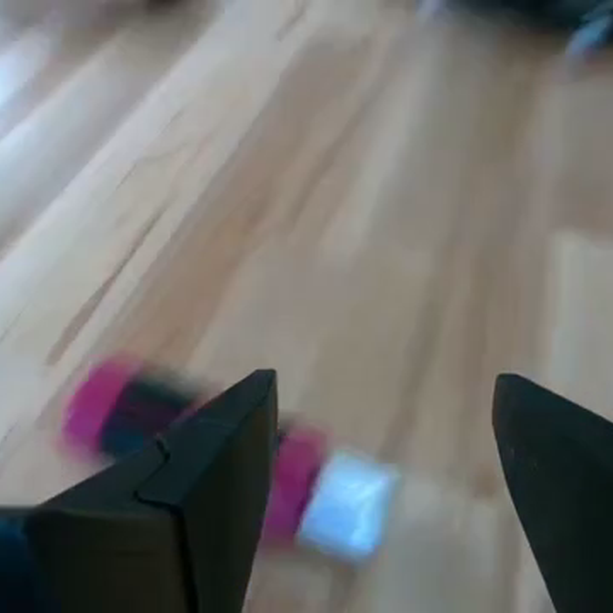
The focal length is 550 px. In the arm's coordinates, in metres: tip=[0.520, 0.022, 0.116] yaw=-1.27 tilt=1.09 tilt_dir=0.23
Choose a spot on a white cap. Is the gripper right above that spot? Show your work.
White cap: at (348, 501)
Going straight down, the gripper lands at: (335, 541)
Gap right in the image: about 0.003 m
Gap up in the image: about 0.011 m
Image right, in the arm's axes = (cos(yaw), sin(yaw)) = (cos(-1.27), sin(-1.27)) = (0.296, -0.955)
Image up, in the arm's axes = (-sin(yaw), cos(yaw)) = (0.955, 0.296)
Move = gap right * image right + gap up * image up = 0.003 * (0.296, -0.955) + 0.011 * (0.955, 0.296) = (0.011, 0.000) m
New position = tip + move = (0.520, 0.022) + (0.011, 0.000) = (0.531, 0.022) m
Length of the move = sqrt(0.011^2 + 0.000^2) = 0.011 m
Lined up (within 0.02 m)? 0.011 < 0.02, so yes
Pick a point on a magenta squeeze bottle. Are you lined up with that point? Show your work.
Magenta squeeze bottle: at (138, 418)
Going straight down, the gripper lands at: (335, 541)
Gap right in the image: about -0.065 m
Gap up in the image: about 0.031 m
Image right, in the arm's axes = (cos(yaw), sin(yaw)) = (cos(-1.27), sin(-1.27)) = (0.296, -0.955)
Image up, in the arm's axes = (-sin(yaw), cos(yaw)) = (0.955, 0.296)
Move = gap right * image right + gap up * image up = -0.065 * (0.296, -0.955) + 0.031 * (0.955, 0.296) = (0.010, 0.071) m
New position = tip + move = (0.520, 0.022) + (0.010, 0.071) = (0.530, 0.093) m
Length of the move = sqrt(0.010^2 + 0.071^2) = 0.072 m
Lined up (within 0.02 m)? 0.072 >= 0.02, so no
